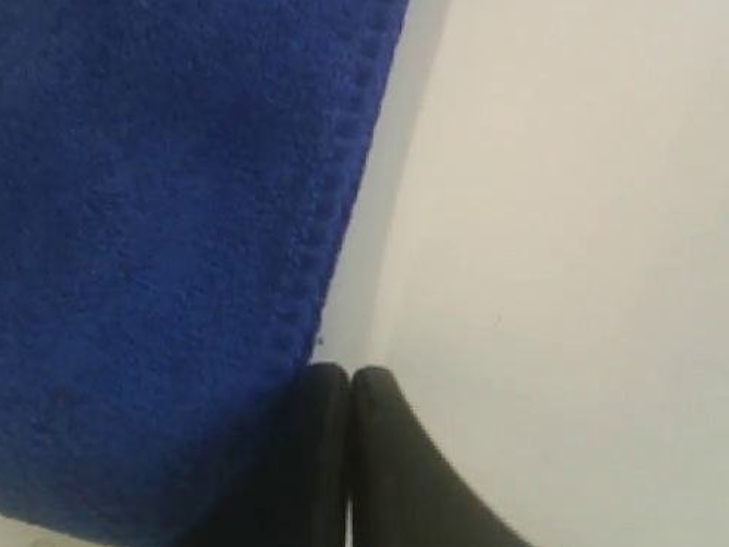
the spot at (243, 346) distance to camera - 12.5 cm.
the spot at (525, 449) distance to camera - 14.0 cm.
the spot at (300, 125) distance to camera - 12.2 cm.
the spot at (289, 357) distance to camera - 12.4 cm.
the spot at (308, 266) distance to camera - 12.4 cm.
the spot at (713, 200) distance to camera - 13.4 cm.
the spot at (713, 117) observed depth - 13.2 cm.
